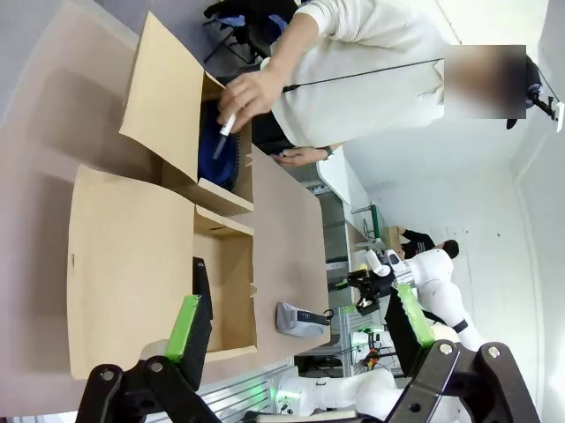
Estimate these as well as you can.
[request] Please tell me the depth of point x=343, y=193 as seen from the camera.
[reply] 1.84 m
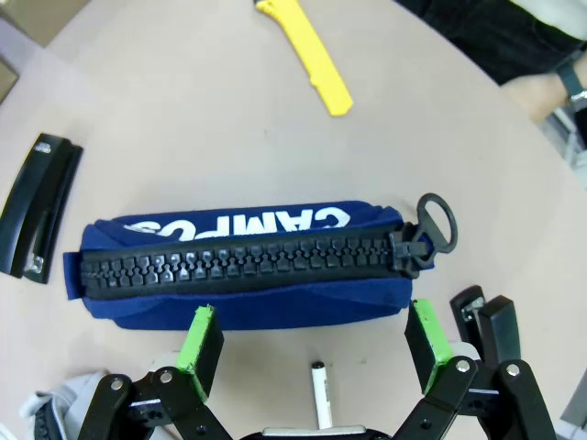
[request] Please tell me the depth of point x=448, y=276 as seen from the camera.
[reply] 0.26 m
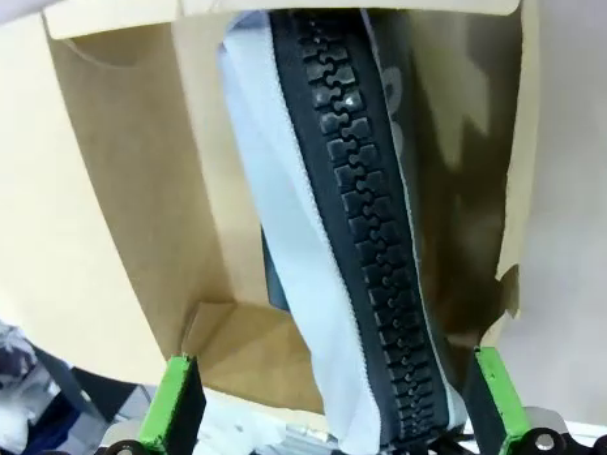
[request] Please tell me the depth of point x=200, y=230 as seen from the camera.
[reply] 0.30 m
